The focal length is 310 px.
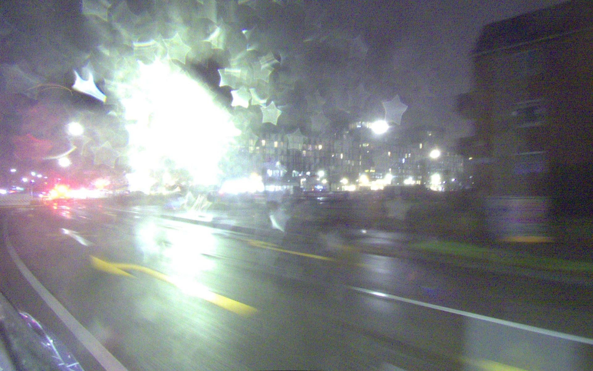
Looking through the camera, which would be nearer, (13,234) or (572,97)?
(13,234)

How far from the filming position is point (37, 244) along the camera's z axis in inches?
344

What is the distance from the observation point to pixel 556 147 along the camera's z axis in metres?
16.2

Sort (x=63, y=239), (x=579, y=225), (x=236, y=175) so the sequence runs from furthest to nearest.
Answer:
(x=236, y=175) > (x=63, y=239) > (x=579, y=225)

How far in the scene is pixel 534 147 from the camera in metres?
16.8

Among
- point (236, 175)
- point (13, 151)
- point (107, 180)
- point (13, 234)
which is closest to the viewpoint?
point (13, 234)

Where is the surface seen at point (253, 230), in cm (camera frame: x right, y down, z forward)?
(-132, 154, 1050)

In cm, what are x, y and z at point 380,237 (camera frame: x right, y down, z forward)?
(321, 187, 1123)

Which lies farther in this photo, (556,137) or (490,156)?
(490,156)

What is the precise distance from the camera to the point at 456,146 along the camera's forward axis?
20.3m

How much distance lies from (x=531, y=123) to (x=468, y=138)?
471cm

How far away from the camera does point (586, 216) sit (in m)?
7.68

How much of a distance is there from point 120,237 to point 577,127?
21235mm

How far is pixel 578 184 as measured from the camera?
11908 millimetres

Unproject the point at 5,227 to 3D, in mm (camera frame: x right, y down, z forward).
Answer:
(-12269, 1781, 13175)

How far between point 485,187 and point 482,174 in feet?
2.62

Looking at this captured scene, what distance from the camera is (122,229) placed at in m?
11.7

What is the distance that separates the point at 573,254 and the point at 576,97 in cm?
1382

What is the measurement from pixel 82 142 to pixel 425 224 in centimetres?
4877

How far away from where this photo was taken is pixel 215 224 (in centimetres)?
1239

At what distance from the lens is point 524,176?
17.0 metres

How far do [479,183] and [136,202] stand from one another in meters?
33.0

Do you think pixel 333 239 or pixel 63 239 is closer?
pixel 63 239
